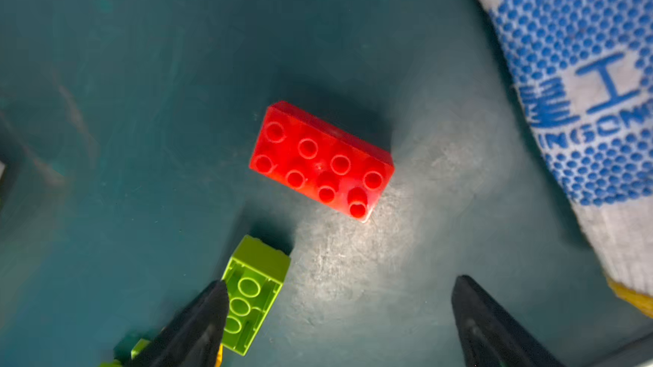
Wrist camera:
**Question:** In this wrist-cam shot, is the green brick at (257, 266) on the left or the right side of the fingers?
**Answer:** Compared with the jaws, the green brick at (257, 266) is off to the left.

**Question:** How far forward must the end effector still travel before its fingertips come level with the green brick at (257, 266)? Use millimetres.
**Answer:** Moving straight along its axis, the tool tip reaches the level of the green brick at (257, 266) after 36 mm.

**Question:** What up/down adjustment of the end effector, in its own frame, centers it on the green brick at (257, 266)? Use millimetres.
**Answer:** The TCP, moving up or down in the end effector's frame to center on the green brick at (257, 266), needs to go 30 mm down.

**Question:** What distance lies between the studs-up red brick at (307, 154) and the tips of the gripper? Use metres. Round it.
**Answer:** Right now, the studs-up red brick at (307, 154) is 0.05 m from the gripper tips.

